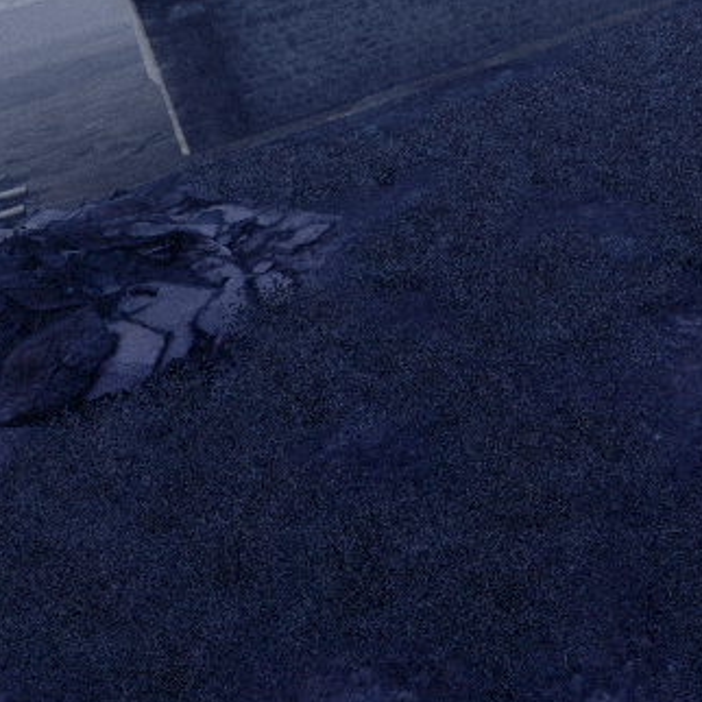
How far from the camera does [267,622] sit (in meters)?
3.89

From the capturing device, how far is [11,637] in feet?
14.0

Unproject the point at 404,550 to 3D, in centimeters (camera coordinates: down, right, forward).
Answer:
(117, 33, 416)

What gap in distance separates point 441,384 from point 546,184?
14.3 feet

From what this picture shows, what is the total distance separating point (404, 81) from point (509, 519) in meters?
13.1

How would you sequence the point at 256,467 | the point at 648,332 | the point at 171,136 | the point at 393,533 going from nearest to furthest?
the point at 393,533
the point at 256,467
the point at 648,332
the point at 171,136

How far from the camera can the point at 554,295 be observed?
5814 mm

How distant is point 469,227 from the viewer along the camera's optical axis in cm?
730

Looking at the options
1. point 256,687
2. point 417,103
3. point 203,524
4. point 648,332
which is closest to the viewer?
point 256,687

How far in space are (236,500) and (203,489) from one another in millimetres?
234

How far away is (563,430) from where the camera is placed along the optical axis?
14.7 ft

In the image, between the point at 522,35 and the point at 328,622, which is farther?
the point at 522,35

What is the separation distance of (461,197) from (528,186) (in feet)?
3.09

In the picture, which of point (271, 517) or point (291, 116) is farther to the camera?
point (291, 116)

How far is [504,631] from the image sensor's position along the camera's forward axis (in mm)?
3443

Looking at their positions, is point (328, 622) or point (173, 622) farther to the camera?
point (173, 622)

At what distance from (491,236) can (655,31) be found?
7887 mm

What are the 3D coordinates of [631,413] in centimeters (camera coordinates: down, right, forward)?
(41, 188, 460)

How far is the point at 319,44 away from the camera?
14.4 meters

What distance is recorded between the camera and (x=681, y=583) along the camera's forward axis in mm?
3464

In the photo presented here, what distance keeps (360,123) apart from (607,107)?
17.9ft

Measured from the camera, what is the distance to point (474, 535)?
404cm

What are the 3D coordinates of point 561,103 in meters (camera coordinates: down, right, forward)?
(-3.84, 3.28, 10.52)
